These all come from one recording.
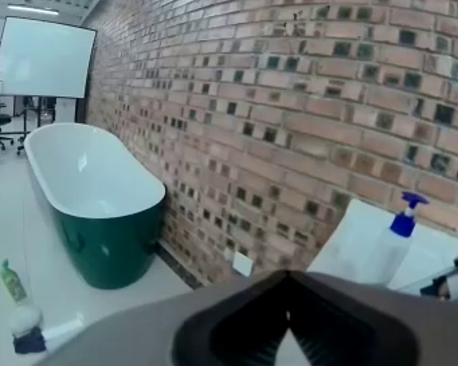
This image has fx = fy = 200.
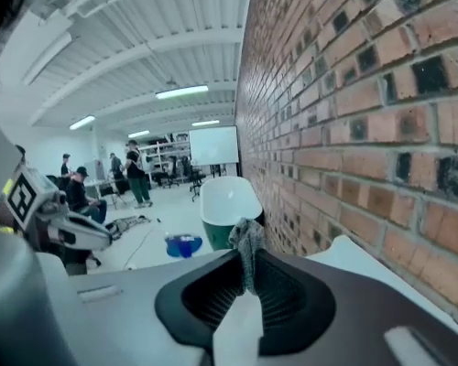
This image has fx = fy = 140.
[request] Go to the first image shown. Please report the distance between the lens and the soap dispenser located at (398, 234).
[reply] The camera sees the soap dispenser located at (398, 234) at a depth of 19.0 centimeters.
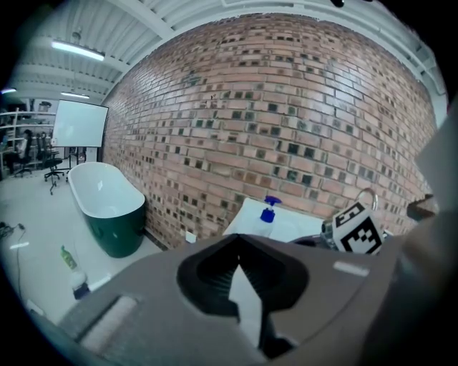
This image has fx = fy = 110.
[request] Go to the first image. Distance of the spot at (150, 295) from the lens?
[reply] The camera is separated from the spot at (150, 295) by 101.8 centimeters.
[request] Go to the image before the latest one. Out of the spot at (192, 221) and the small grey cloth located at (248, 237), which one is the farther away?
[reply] Of the spot at (192, 221) and the small grey cloth located at (248, 237), the one farther from the camera is the spot at (192, 221).
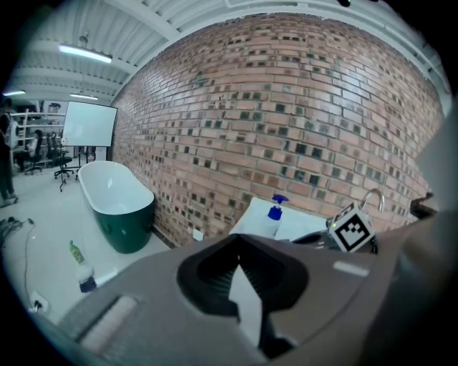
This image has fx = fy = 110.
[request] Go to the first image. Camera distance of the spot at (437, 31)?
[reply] Relative to the camera, the spot at (437, 31) sits at a depth of 25.1 centimeters.
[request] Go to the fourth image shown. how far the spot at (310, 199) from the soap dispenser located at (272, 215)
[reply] The vector from the spot at (310, 199) to the soap dispenser located at (272, 215) has a length of 35.1 centimeters.
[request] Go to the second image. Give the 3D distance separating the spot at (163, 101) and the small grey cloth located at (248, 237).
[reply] The distance from the spot at (163, 101) to the small grey cloth located at (248, 237) is 450.9 centimeters.
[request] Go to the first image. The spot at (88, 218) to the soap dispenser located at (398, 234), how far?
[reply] The Euclidean distance from the spot at (88, 218) to the soap dispenser located at (398, 234) measures 92.0 centimeters.
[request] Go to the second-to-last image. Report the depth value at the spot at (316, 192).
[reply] Seen from the camera, the spot at (316, 192) lies at a depth of 42.6 centimeters.
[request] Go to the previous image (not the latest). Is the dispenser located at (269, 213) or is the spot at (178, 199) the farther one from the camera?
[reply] Looking at the dispenser located at (269, 213) and the spot at (178, 199), the one further back is the spot at (178, 199).
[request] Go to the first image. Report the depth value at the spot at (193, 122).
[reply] Looking through the camera, the spot at (193, 122) is about 87.4 centimeters away.
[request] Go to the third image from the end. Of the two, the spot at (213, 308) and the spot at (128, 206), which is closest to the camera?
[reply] Between the spot at (213, 308) and the spot at (128, 206), the one that comes first in depth is the spot at (213, 308).
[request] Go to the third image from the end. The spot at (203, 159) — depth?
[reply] The spot at (203, 159) is at a depth of 306.1 centimeters.
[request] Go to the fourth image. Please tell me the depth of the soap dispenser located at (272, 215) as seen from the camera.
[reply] The soap dispenser located at (272, 215) has a depth from the camera of 22.6 centimeters.
